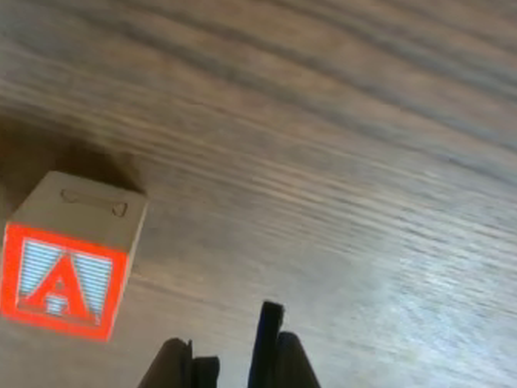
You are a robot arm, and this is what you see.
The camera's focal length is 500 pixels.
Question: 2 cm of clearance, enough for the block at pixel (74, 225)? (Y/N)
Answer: N

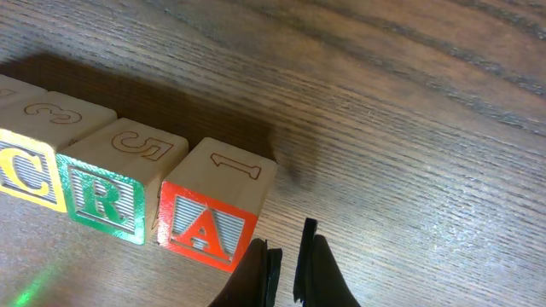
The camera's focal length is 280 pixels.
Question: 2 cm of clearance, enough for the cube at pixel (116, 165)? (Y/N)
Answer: N

